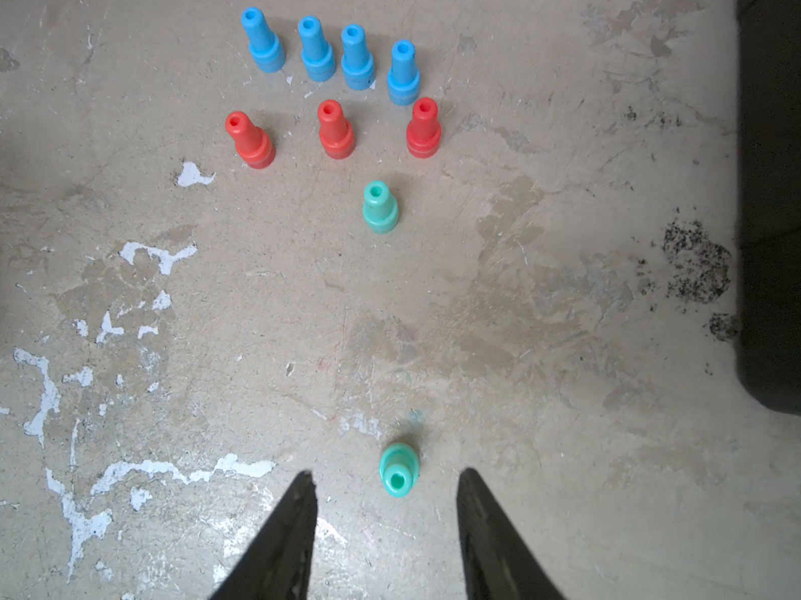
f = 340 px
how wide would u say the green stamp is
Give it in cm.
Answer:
approximately 2.4 cm
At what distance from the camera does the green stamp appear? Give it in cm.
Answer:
approximately 19.5 cm
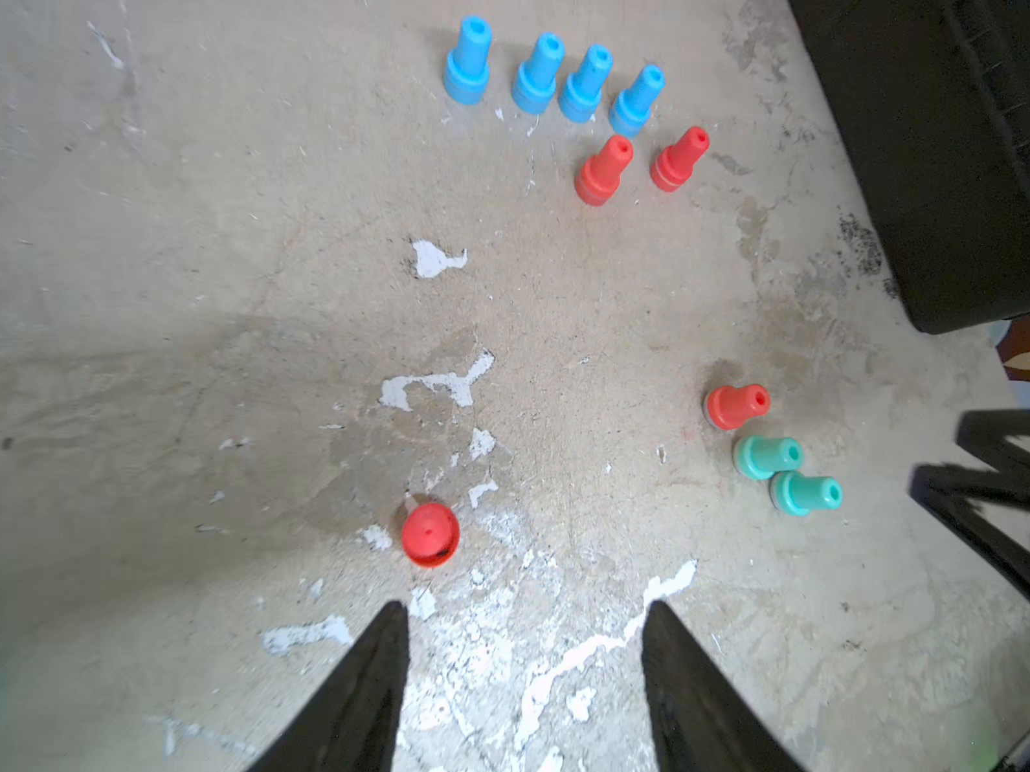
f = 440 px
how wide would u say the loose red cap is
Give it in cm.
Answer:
approximately 2.7 cm
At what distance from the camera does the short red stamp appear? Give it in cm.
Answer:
approximately 25.9 cm
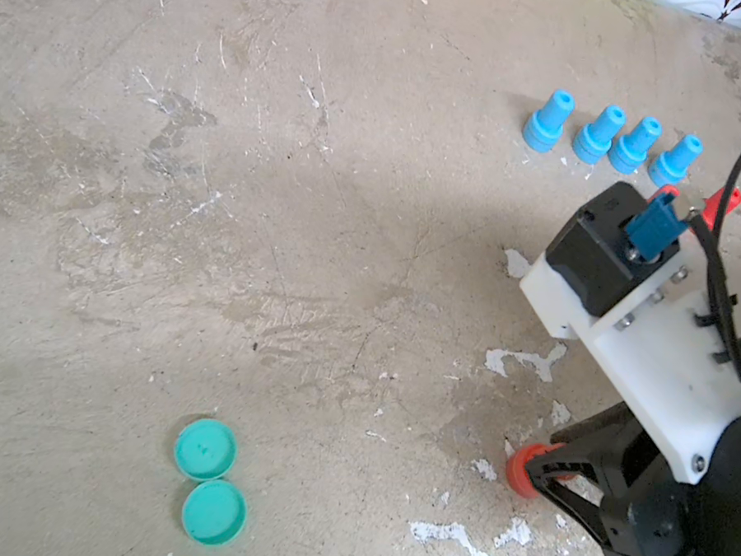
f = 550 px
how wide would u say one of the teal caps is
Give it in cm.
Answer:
approximately 2.6 cm
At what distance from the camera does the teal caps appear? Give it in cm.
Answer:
approximately 25.1 cm
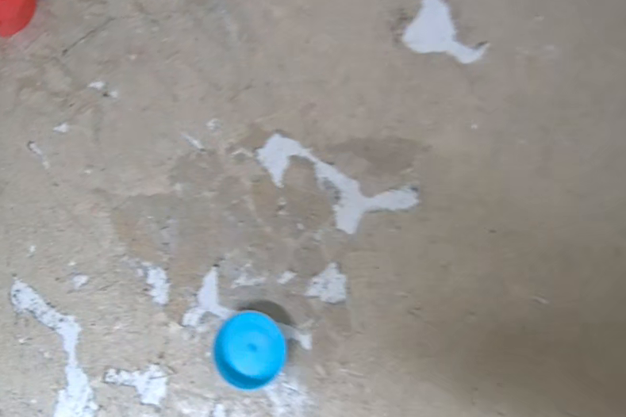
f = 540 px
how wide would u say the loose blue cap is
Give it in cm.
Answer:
approximately 2.7 cm
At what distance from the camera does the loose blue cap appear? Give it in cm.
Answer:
approximately 19.5 cm
